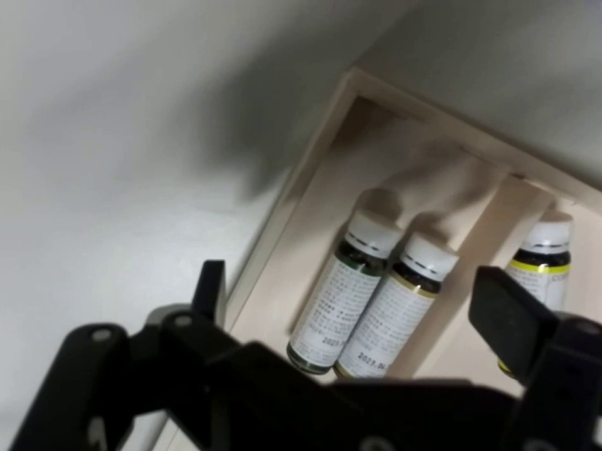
Prompt: How far away does the spot at pixel (388,167) sit from the point where this was shot?
Response: approximately 21.0 cm

Prompt: Is the distance from the camera to the spot at pixel (402,356) greater than the distance to the spot at pixel (478,287)?
Response: yes

Prompt: Give me the depth of the spot at pixel (428,248).
Response: approximately 20.3 cm

